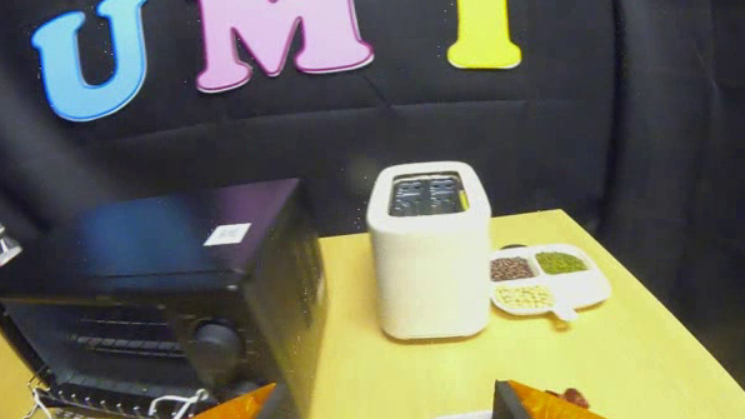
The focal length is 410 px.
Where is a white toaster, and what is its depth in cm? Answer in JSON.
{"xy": [429, 213], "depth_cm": 38.0}
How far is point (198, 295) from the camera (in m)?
0.239
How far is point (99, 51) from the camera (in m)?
0.636
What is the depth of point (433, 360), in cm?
39.0
